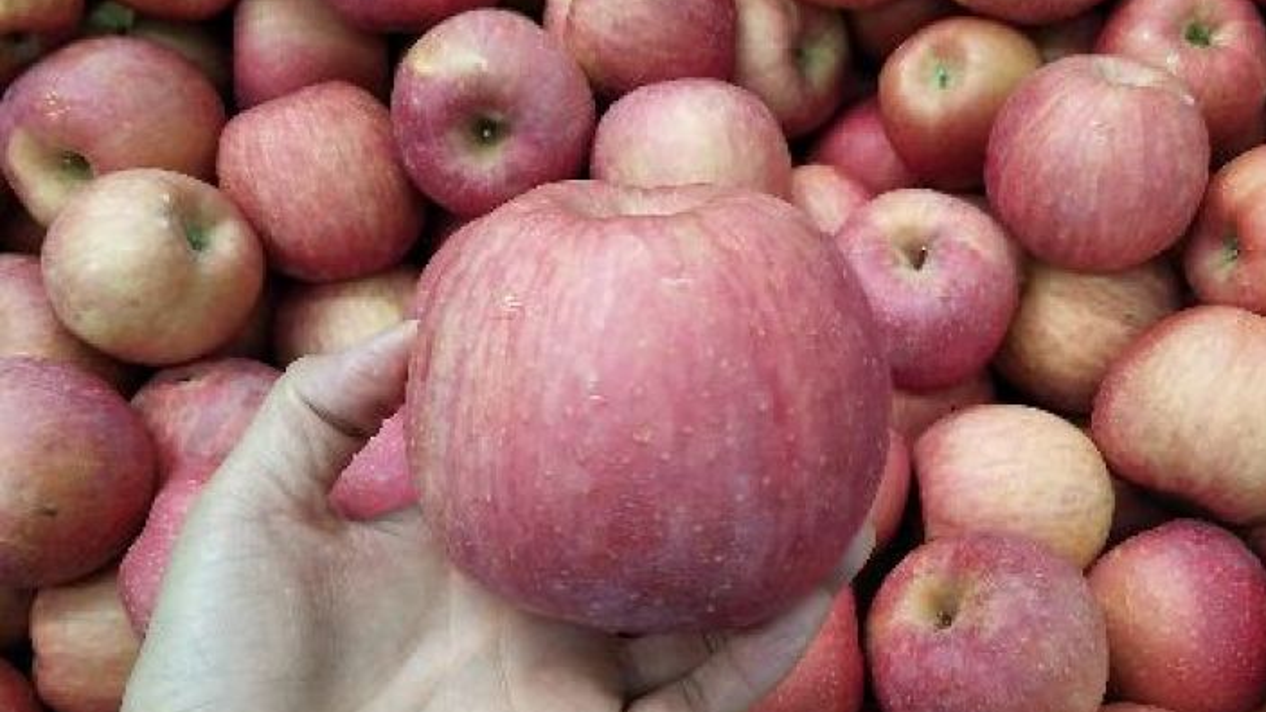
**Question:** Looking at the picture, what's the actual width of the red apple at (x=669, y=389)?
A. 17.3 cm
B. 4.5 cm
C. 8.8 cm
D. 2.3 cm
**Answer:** C.

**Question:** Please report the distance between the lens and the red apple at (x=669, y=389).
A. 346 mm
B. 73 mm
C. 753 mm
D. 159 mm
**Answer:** A.

